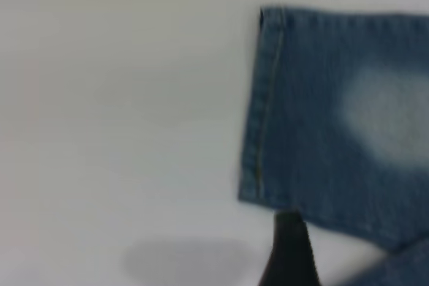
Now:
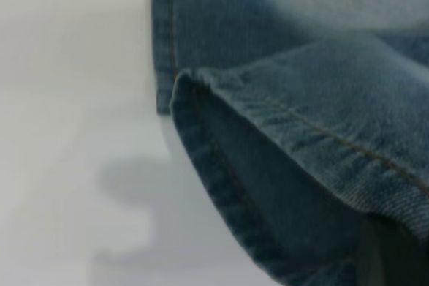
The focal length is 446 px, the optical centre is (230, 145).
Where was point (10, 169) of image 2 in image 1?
[129, 231]
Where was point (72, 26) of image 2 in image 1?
[185, 120]
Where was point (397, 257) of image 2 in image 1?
on the gripper
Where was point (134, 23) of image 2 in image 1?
[232, 120]
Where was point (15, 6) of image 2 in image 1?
[143, 103]
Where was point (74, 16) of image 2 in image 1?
[187, 112]
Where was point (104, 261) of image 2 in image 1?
out of view
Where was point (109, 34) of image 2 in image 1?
[213, 127]
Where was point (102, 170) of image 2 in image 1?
[201, 238]
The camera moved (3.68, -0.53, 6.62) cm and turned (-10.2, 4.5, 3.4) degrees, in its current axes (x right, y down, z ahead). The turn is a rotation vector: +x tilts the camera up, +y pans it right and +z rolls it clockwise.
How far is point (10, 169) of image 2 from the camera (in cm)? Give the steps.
In image 1: (129, 231)
Lens distortion: small
Without the rotation = (129, 231) rotated by (10.2, -4.5, -3.4) degrees = (97, 158)
Disparity in x = 97 − 10 = 87 px
Pixels from centre = 97 − 230 = -133 px
Depth = (focal length × move right − pixels from centre × move ahead) / disparity = (446 × 3.68 − (-133) × 6.62) / 87 = (1641.28 − (-880.46)) / 87 = 2521.74 / 87 = 29.0 cm
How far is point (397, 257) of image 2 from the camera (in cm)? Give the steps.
In image 1: it moves with the camera, so can't triangulate
Depth ≈ 10.0 cm
